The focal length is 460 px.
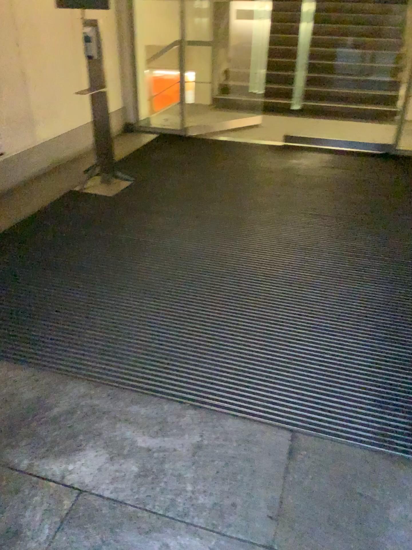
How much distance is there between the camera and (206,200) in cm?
394

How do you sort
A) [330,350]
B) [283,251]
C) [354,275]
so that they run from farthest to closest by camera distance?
[283,251], [354,275], [330,350]

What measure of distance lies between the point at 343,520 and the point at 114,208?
285 centimetres

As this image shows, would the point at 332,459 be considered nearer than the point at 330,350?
Yes

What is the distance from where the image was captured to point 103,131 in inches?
162

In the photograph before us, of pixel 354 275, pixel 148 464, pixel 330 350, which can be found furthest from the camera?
pixel 354 275

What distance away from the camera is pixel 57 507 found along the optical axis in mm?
1533

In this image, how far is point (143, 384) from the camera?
6.67ft

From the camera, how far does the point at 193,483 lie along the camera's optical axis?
162 centimetres

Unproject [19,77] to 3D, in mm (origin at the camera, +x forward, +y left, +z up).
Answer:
(3834, 1564, 1612)

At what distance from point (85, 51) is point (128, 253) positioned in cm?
195

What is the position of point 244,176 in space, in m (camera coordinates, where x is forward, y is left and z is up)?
(4.47, -0.39, 0.91)

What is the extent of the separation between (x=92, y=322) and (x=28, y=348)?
0.35 metres

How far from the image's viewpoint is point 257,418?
1.88 m

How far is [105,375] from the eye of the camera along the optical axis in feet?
6.79

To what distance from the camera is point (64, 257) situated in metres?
3.01

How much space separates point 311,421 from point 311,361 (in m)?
0.38

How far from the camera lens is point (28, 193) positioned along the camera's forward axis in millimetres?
3951

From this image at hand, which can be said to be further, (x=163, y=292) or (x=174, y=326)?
(x=163, y=292)

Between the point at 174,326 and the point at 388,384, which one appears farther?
the point at 174,326

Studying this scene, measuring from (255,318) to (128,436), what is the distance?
99 centimetres

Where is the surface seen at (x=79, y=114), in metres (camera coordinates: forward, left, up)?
(4.73, 1.31, 1.61)

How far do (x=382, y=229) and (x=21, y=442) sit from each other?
2.86 metres
